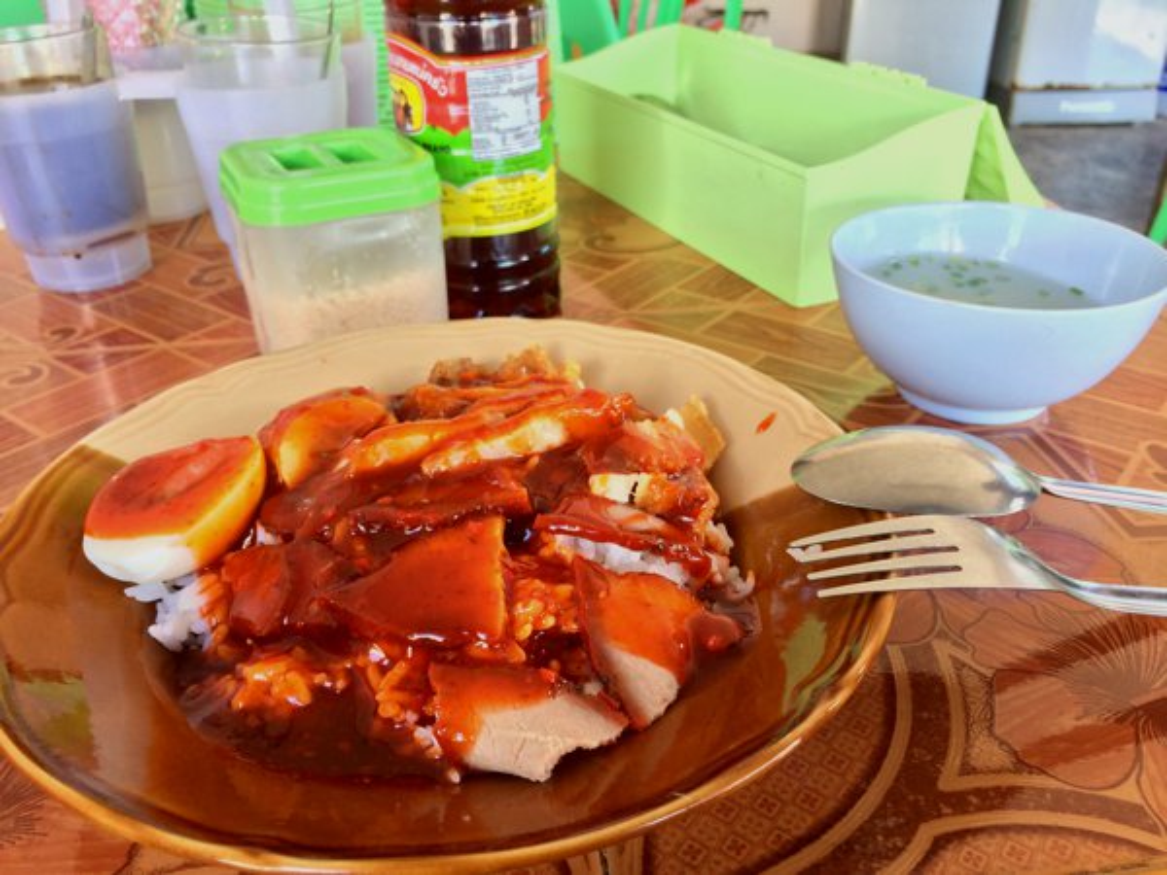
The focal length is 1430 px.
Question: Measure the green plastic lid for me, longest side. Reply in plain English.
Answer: A ruler laid along the green plastic lid would read about 0.077m.

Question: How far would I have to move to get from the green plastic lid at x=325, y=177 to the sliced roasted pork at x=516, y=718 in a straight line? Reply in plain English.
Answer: Measured in 3D, the distance from the green plastic lid at x=325, y=177 to the sliced roasted pork at x=516, y=718 is 0.223m.

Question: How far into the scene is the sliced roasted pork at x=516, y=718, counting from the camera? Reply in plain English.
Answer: The camera depth at the sliced roasted pork at x=516, y=718 is 0.365m.

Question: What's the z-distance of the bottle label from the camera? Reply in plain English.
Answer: The z-distance from the camera to the bottle label is 0.536m.

